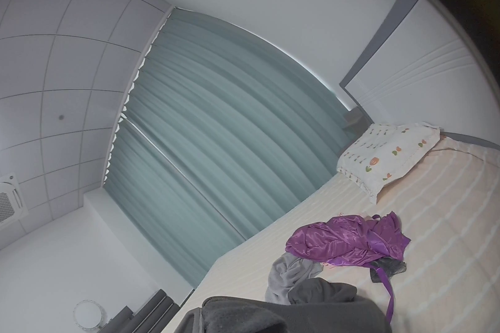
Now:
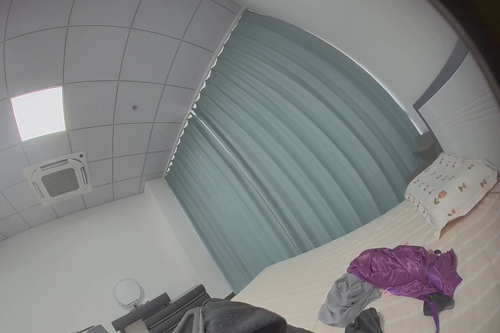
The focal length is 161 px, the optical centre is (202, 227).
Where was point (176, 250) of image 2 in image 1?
[127, 260]
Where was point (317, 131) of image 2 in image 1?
[245, 121]
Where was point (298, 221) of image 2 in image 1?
[239, 209]
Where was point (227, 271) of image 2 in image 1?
[183, 270]
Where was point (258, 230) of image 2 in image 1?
[203, 225]
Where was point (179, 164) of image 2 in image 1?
[116, 171]
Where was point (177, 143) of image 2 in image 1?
[111, 149]
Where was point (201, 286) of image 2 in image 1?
[160, 291]
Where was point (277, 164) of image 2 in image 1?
[210, 158]
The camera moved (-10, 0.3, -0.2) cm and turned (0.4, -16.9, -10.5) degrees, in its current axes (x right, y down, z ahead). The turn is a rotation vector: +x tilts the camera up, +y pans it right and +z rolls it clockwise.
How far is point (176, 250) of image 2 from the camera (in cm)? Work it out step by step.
Match in image 1: (127, 260)
Lens distortion: small
Without the rotation = (127, 260) rotated by (-0.4, 16.9, 10.5) degrees = (175, 249)
Disparity in x = 175 - 176 = -1 px, too small to triangulate
Depth ≈ 309.6 cm
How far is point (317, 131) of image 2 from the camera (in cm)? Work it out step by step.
Match in image 1: (245, 121)
Lens distortion: too large to triangulate
Depth ≈ 114.8 cm
